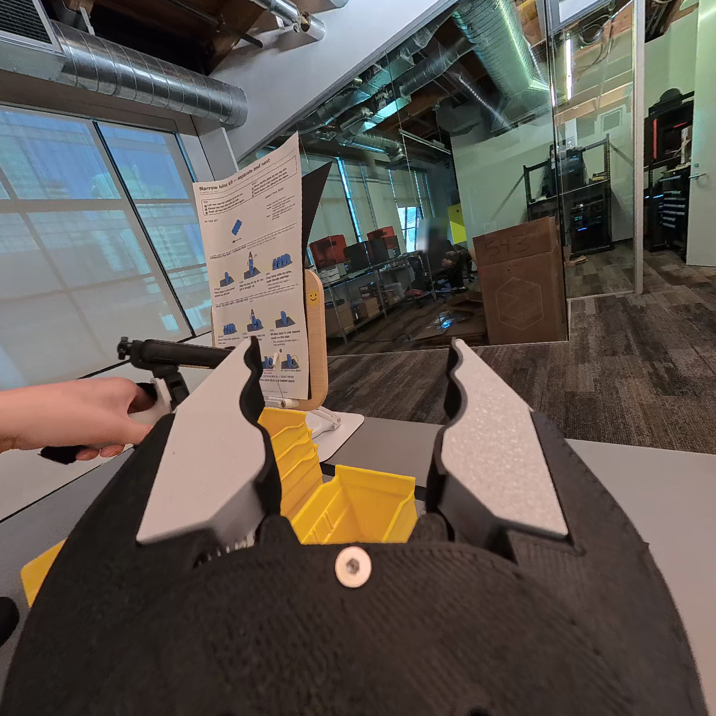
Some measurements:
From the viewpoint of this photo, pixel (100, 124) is 2.67 m away.
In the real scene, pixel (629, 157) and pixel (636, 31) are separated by 3.05 m, point to point.
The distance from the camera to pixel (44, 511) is 0.66 m.
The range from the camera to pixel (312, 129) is 3.63 m.
